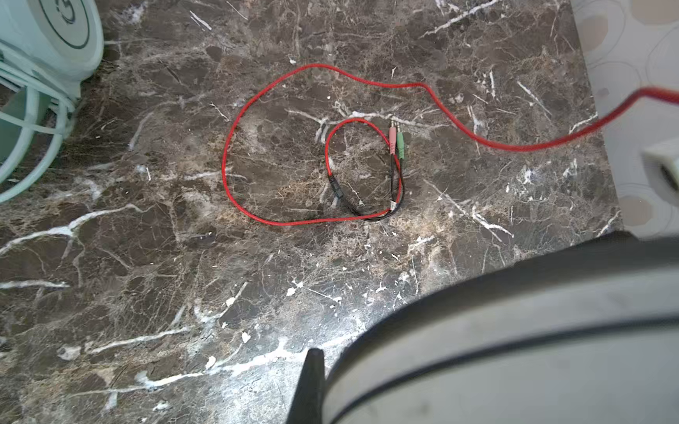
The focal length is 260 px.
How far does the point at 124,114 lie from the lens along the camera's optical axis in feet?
0.827

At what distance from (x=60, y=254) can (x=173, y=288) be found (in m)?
0.098

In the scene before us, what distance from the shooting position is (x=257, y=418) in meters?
0.271

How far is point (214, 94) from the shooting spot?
28.1cm

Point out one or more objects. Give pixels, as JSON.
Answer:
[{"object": "grey headband", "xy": [526, 337]}, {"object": "thin red cable", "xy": [238, 115]}]

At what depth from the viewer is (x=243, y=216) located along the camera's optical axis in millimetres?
281

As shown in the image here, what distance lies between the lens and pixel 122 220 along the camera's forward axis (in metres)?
0.245

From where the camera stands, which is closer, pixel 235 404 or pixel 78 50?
pixel 78 50

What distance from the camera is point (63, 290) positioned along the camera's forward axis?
226 millimetres

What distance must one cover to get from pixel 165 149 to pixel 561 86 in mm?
614

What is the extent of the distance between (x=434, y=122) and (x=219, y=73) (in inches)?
11.04

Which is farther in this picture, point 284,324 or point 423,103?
point 423,103

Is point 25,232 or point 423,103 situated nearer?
point 25,232

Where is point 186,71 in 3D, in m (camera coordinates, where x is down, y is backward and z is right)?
(-0.140, -0.274, -0.163)

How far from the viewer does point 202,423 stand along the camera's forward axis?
254mm

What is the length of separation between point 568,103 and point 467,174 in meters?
0.260

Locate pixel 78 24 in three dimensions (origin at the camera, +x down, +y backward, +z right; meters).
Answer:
(-0.147, -0.212, -0.219)

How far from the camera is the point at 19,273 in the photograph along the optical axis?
0.712 ft
